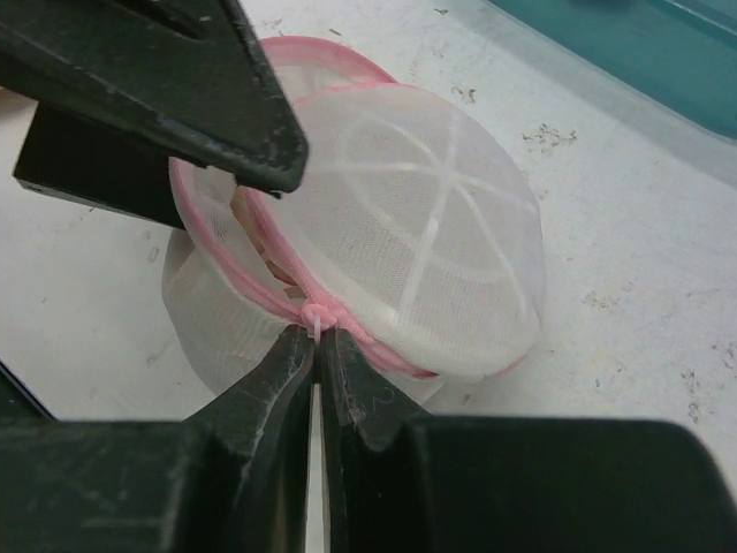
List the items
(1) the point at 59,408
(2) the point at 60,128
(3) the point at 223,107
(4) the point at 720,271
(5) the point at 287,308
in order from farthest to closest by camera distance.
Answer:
1. (4) the point at 720,271
2. (1) the point at 59,408
3. (2) the point at 60,128
4. (5) the point at 287,308
5. (3) the point at 223,107

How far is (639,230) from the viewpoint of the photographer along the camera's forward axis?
33.6cm

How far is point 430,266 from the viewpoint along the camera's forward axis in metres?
0.17

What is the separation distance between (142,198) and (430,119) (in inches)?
4.59

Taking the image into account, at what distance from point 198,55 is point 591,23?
357 millimetres

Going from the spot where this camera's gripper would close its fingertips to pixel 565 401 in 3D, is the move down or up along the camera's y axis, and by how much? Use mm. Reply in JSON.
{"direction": "down", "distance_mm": 51}

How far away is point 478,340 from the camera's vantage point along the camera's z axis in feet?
0.58

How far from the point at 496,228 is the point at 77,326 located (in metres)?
0.26

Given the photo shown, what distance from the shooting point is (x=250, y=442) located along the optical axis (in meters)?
0.07

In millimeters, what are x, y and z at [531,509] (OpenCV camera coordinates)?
(10, 14, 31)

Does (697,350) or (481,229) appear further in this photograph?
(697,350)

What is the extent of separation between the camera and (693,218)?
0.34m

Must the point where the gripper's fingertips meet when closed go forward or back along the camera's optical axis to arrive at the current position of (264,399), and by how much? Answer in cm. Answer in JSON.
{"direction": "back", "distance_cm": 6.1}

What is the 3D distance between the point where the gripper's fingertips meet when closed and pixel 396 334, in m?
0.03

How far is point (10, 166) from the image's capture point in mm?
347

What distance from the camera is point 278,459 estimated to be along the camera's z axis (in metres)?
0.07

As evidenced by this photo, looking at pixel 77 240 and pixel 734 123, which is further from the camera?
pixel 734 123

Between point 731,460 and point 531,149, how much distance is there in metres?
0.22

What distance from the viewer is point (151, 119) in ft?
0.30

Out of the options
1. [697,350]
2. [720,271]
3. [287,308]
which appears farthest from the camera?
[720,271]

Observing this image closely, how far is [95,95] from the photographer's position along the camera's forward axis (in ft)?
0.28

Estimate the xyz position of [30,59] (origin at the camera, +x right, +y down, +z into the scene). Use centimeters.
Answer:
(-5.7, -3.7, 7.9)

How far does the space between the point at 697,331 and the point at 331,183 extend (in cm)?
25.4

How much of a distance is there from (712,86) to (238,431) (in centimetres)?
38.7

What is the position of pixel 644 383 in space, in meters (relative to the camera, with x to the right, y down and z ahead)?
(0.154, 0.060, 0.292)

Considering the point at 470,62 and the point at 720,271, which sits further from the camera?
the point at 470,62

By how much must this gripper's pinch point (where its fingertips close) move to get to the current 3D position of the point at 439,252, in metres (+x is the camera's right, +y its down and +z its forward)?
(0.040, -0.026, 0.028)
